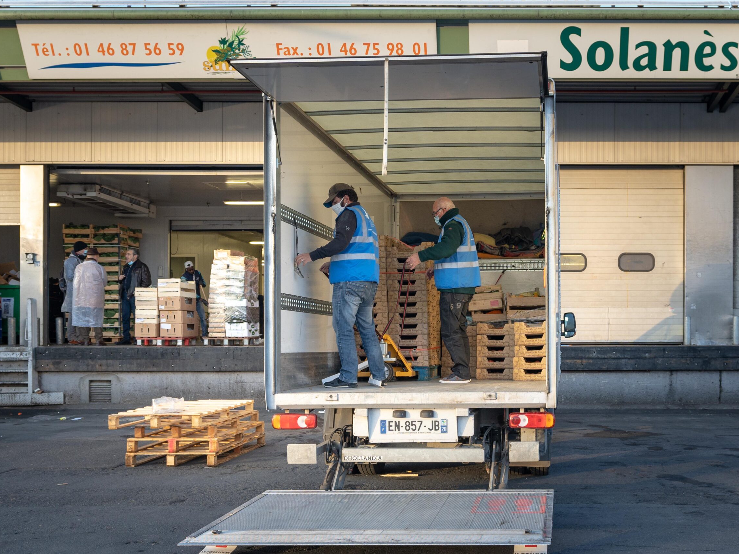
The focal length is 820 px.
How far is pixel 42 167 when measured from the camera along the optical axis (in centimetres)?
1355

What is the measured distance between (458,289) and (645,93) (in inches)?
276

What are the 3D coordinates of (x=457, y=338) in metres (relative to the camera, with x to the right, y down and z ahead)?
(0.76, 0.53, 7.10)

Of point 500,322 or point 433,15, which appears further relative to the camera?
point 433,15

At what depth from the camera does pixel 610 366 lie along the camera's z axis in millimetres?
12352

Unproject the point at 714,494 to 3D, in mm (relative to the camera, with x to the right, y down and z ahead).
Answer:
(2774, 1749, 6620)

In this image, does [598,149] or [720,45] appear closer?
[720,45]

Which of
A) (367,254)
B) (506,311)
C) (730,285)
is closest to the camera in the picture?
(367,254)

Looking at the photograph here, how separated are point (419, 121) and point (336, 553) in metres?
4.12

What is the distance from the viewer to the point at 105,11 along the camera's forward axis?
1109 cm

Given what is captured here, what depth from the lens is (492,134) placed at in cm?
815

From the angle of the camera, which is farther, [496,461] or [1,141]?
[1,141]

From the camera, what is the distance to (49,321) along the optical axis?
16.6 meters

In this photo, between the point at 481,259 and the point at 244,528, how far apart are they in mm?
6733

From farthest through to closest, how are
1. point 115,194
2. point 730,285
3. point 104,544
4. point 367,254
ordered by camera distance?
1. point 115,194
2. point 730,285
3. point 367,254
4. point 104,544

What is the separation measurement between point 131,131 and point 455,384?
880cm

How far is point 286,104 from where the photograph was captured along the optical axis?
246 inches

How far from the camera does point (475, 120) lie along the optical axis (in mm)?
7761

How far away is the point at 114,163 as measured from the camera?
13.5 metres

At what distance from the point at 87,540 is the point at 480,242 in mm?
7476

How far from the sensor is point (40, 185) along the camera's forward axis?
13.6 m

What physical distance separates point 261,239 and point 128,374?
9085 mm

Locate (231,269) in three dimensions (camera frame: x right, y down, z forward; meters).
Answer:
(-2.23, -0.12, 13.22)
